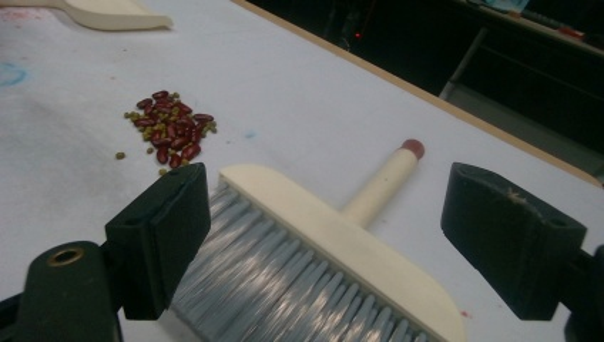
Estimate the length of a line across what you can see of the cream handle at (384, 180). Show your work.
True span: about 2.0 cm
Edge pixels: (376, 173), (396, 191)
Apparent span = sqrt((396 - 376)^2 + (191 - 173)^2) = 27 px
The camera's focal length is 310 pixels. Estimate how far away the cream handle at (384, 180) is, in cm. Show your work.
Depth = focal length * true span / apparent span = 310 * 2.0 / 27 = 23.0 cm
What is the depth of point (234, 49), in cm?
40.1
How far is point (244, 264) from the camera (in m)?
0.161
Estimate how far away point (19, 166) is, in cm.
18.5
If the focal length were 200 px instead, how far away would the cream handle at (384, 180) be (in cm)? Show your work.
Depth = focal length * true span / apparent span = 200 * 2.0 / 27 = 14.8 cm
